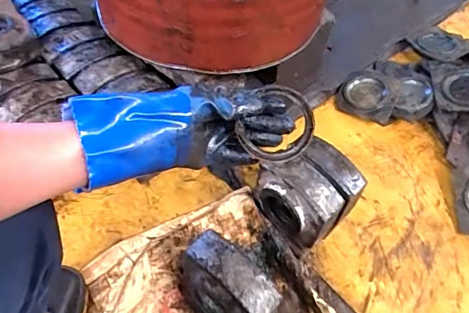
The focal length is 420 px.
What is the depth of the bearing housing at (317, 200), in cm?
79.3
